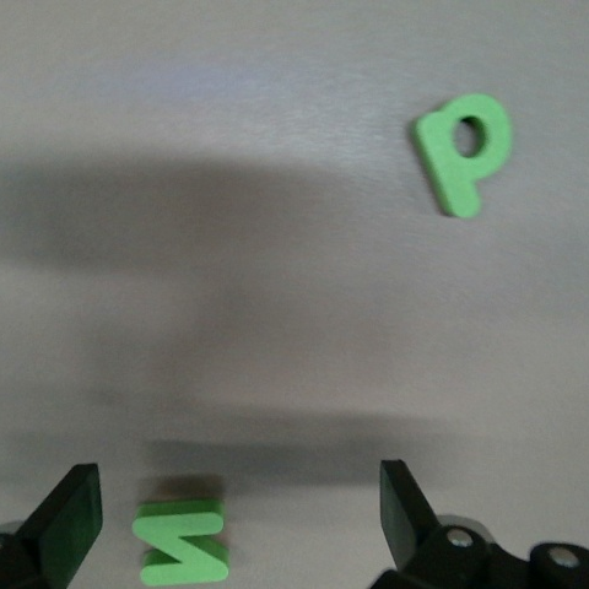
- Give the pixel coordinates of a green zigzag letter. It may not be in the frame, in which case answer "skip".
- x=182, y=544
